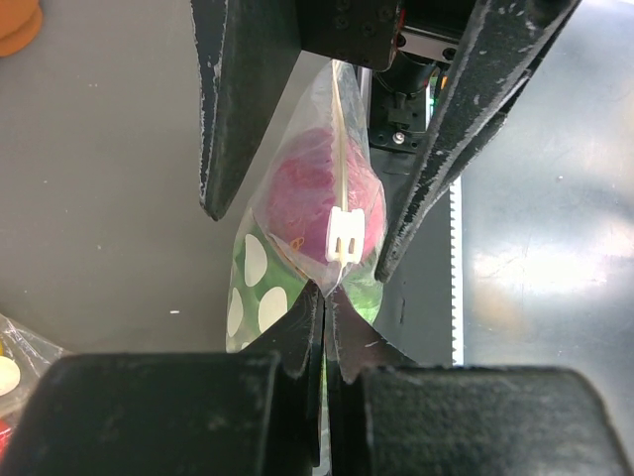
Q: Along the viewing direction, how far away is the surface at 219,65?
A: The surface at 219,65 appears at a camera distance of 4.2 inches.
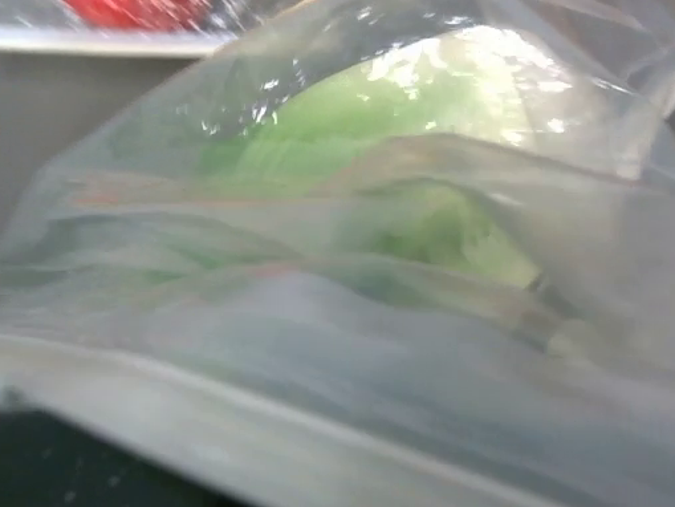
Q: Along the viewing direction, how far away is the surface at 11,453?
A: The surface at 11,453 appears at a camera distance of 1.3 inches.
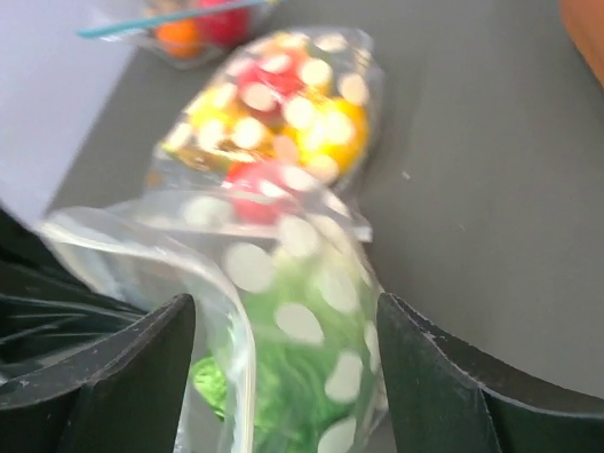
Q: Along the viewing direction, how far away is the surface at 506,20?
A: The surface at 506,20 appears at a camera distance of 18.0 inches.
